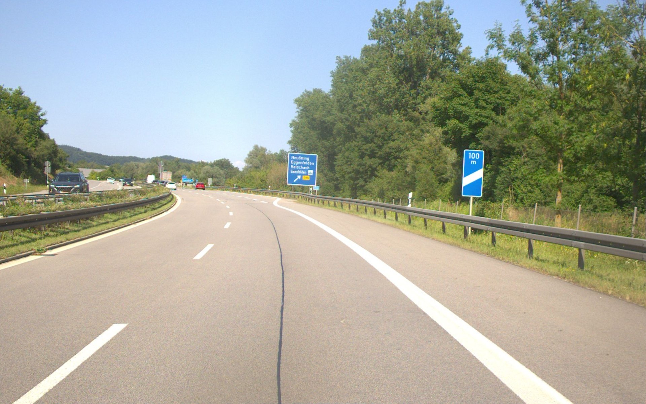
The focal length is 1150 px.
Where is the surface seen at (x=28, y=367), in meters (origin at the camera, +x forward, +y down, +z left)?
(9.56, 1.39, 2.42)

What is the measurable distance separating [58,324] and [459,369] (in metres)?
5.01

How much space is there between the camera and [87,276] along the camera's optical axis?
62.6ft

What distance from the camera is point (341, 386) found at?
8.71 meters

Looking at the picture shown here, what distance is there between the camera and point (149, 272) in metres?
19.8

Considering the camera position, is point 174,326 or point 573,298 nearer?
point 174,326

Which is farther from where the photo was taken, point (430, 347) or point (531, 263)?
point (531, 263)

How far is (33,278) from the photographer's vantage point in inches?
730

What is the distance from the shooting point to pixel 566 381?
8826 millimetres

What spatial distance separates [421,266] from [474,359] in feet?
36.7

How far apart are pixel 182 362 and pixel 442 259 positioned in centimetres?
1401

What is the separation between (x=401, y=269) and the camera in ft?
67.2

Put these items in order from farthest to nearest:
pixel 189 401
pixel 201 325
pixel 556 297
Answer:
1. pixel 556 297
2. pixel 201 325
3. pixel 189 401

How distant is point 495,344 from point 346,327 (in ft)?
6.31

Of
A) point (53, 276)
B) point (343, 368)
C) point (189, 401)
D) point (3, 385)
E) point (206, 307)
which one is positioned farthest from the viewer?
point (53, 276)

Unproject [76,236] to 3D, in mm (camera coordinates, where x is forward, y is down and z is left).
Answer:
(30517, 1027, 6454)

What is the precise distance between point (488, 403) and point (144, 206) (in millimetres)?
46788

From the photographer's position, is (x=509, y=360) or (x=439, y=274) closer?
(x=509, y=360)

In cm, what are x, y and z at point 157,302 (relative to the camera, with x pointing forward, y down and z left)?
(1480, 134, 210)

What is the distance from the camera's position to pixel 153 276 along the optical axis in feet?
62.2

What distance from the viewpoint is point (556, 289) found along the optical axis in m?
16.7

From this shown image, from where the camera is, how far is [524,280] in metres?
18.2

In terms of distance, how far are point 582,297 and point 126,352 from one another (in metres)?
7.20
